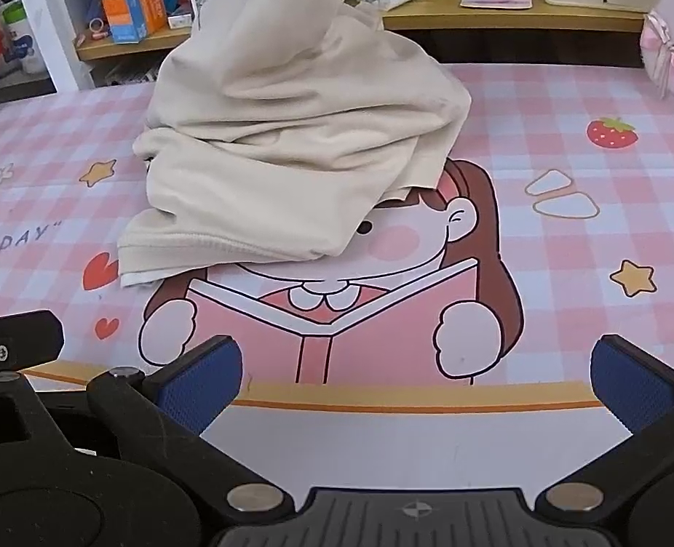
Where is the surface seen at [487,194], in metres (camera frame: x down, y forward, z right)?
(-0.047, 0.317, 0.091)

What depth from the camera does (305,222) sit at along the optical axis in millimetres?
294

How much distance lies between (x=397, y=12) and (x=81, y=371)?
38.6 cm

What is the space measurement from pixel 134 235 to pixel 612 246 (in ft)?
0.879

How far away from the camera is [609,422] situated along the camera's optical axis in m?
0.202

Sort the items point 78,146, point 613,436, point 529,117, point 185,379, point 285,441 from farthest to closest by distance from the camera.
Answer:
point 78,146 → point 529,117 → point 285,441 → point 613,436 → point 185,379

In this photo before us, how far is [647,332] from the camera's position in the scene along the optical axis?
23.1cm

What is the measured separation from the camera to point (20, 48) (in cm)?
59.1

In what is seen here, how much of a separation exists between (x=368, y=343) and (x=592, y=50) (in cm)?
36.8

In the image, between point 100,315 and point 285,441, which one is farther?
point 100,315

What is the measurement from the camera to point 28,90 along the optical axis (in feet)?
2.011

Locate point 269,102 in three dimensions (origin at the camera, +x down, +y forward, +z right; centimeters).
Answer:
(-9.4, 28.9, -3.9)

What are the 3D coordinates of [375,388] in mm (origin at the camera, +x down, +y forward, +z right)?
(52, 242, 17)

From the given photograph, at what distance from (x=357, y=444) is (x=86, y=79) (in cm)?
54.0

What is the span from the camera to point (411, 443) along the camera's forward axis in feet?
0.717

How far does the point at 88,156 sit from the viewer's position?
0.435 m

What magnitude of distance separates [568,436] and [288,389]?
0.414 feet

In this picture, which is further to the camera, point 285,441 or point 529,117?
point 529,117

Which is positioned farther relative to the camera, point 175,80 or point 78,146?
point 78,146

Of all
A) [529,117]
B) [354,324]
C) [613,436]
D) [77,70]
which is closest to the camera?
[613,436]

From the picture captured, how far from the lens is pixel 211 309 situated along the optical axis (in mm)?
291

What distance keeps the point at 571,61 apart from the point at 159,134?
1.209 ft

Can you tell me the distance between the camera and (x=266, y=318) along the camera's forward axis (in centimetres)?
28.1
